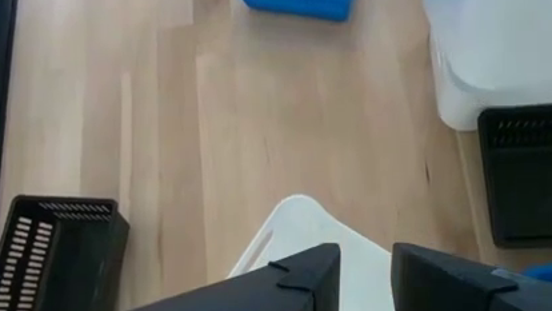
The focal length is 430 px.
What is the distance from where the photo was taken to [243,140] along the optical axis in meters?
0.496

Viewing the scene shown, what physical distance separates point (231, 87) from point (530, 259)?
37.2 centimetres

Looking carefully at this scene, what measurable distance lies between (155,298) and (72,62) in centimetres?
32.7

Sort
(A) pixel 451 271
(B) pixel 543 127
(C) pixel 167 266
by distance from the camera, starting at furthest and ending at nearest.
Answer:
(C) pixel 167 266
(B) pixel 543 127
(A) pixel 451 271

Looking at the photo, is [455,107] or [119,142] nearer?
[455,107]

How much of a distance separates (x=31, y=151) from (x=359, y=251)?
0.402m

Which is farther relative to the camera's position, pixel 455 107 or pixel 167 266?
pixel 167 266

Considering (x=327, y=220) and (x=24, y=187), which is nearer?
(x=327, y=220)

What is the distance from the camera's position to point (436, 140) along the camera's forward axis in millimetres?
452

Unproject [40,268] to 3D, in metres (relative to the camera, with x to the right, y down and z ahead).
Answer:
(-0.242, 0.119, 0.468)

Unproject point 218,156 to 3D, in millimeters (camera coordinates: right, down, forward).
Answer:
(-63, 2, 494)

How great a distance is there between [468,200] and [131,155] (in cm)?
37.4

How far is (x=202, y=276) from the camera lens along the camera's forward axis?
1.445ft

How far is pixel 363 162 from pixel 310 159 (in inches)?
2.28

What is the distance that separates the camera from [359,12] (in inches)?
21.20

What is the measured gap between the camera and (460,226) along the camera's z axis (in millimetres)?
409

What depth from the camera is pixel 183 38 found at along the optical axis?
0.572 m

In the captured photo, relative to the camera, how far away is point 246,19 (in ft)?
1.857

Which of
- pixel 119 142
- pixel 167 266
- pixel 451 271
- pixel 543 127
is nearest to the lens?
pixel 451 271

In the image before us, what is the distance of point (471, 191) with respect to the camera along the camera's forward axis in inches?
16.58

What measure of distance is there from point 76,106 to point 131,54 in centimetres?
9.2

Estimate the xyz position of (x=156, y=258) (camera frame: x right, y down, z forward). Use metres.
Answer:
(-0.122, 0.107, 0.458)

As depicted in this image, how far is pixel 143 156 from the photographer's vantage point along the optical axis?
512 millimetres
